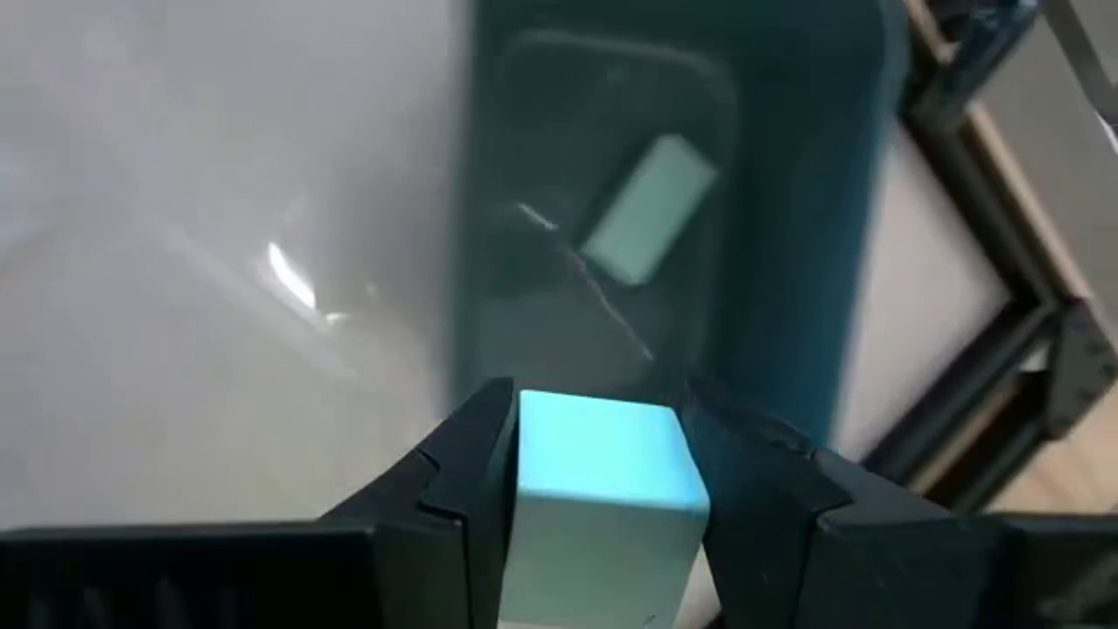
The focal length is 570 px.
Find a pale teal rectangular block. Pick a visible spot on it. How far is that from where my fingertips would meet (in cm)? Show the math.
Where the fingertips would meet: at (610, 406), depth ≈ 10.9 cm
Pale teal rectangular block: at (603, 476), depth ≈ 8.5 cm
Forward = object depth - fingertip depth = 8.5 - 10.9 = -2.4 cm
Right of the fingertips ≈ -0.3 cm
Down from the fingertips ≈ 0.6 cm
Distance = sqrt(forward^2 + right^2 + down^2) = sqrt((-2.4)^2 + (-0.3)^2 + 0.6^2) = 2.5 cm
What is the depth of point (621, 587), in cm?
8.7
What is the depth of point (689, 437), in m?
0.097
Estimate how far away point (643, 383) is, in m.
0.267
